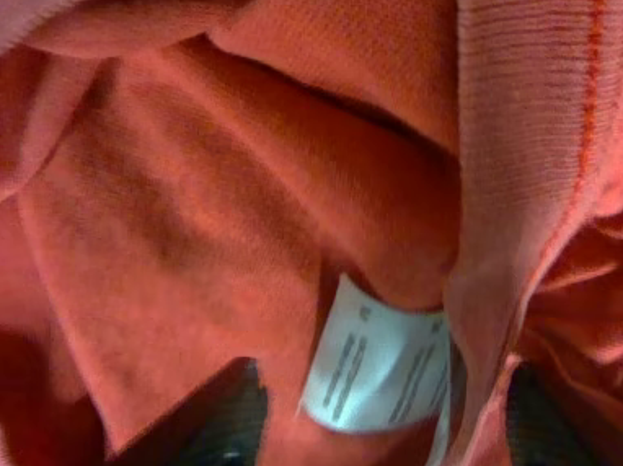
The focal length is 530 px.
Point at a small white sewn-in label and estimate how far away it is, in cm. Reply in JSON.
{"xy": [362, 365], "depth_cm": 9.6}
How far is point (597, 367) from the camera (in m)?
0.110
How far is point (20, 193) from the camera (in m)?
0.101
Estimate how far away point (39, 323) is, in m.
0.120
